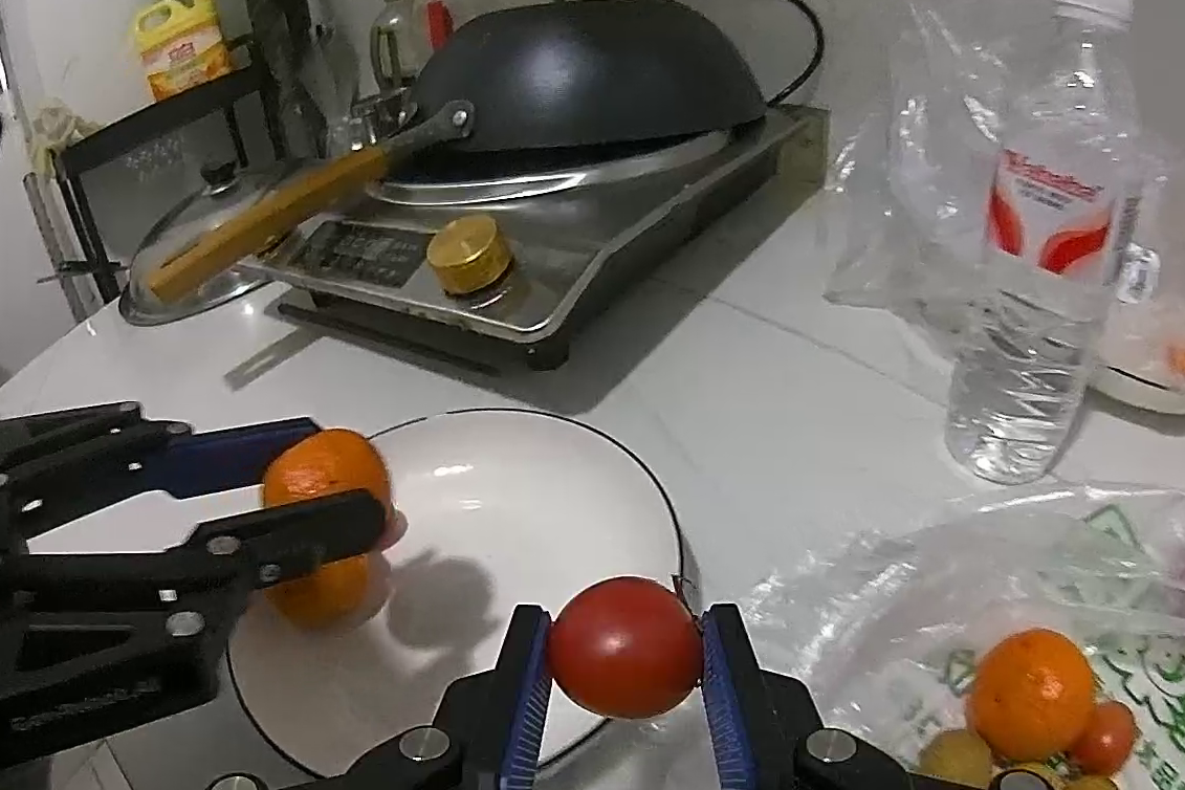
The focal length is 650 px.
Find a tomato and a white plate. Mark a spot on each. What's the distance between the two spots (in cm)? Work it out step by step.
Tomato: pixel (623, 649), depth ≈ 10.8 cm
White plate: pixel (525, 507), depth ≈ 27.3 cm
Offset across the image ≈ 4.3 cm
Depth offset = 27.3 - 10.8 = 16.5 cm
Distance = sqrt(offset across the image^2 + depth offset^2) = sqrt(4.3^2 + 16.5^2) = 17.1 cm
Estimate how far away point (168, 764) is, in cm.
19.0
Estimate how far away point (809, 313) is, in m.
0.39
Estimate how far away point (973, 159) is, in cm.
26.0
